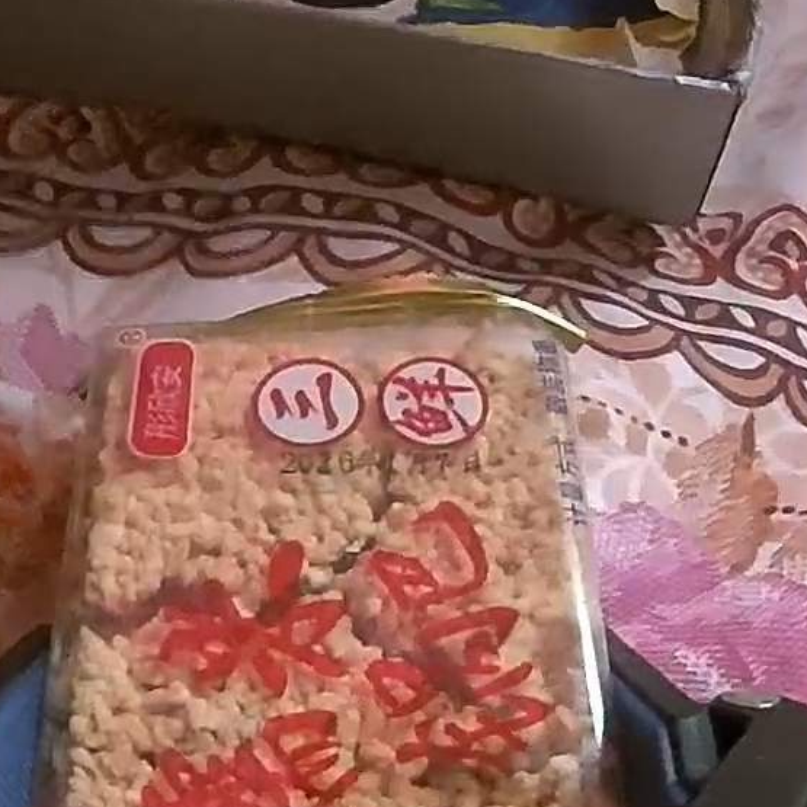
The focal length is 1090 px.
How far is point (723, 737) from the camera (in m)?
0.103
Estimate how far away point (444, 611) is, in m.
0.126
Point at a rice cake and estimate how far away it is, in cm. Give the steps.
Location: (326, 636)
Endpoints: (58, 622), (598, 618)
Size in pixels = √((598 - 58)² + (622 - 618)²) = 540 px
Real size ≈ 6.4 cm
Distance = focal length · real size / size in pixels = 1090 · 6.4 / 540 = 12.9 cm
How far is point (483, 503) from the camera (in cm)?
13.6
